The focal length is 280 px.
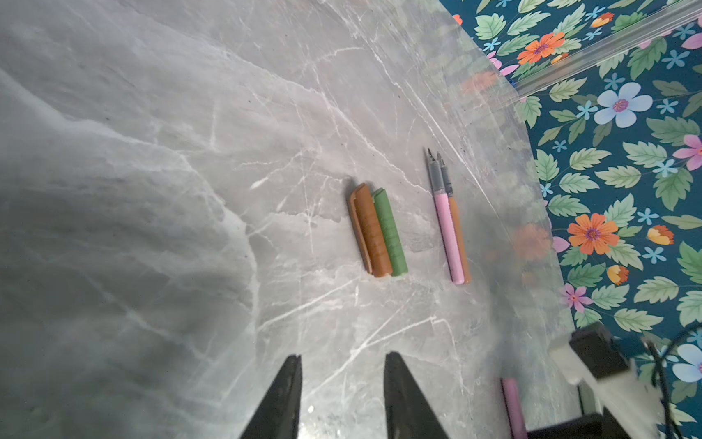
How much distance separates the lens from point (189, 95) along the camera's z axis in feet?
0.403

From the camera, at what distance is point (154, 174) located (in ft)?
0.353

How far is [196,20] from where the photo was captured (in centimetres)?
13.1

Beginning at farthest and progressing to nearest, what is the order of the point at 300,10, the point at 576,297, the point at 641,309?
the point at 576,297 → the point at 641,309 → the point at 300,10

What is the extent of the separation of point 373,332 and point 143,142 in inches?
6.00

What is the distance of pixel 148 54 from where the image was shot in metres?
0.114

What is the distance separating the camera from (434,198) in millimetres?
269

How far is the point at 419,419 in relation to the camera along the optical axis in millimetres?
67

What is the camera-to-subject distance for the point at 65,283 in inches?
3.36

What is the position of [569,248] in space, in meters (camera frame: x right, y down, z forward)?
(0.522, 0.063, 0.673)

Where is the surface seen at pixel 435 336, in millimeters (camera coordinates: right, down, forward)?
(67, 88, 226)

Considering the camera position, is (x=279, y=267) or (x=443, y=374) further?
(x=443, y=374)

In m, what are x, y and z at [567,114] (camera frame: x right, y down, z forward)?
(0.523, -0.237, 0.669)

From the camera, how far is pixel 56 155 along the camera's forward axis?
0.089m

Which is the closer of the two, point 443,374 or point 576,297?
point 443,374

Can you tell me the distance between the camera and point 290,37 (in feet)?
0.569

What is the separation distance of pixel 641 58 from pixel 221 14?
83.9 centimetres

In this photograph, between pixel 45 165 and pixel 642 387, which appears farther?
pixel 642 387

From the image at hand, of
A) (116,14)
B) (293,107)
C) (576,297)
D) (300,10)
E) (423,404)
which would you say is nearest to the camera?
(423,404)

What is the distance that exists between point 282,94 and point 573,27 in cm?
69.4

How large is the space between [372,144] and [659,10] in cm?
75.2

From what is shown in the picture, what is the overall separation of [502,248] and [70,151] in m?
0.423

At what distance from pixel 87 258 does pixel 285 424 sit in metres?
0.084
